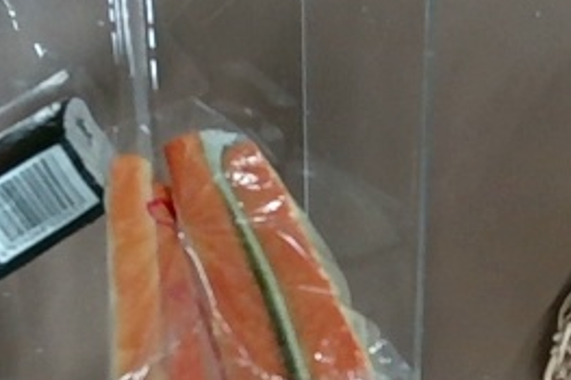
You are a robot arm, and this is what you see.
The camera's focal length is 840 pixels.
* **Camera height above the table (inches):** 14
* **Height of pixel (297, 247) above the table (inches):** 8
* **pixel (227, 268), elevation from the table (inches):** 8
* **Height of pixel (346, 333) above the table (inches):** 9
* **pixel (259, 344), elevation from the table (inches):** 9
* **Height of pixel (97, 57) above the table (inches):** 0
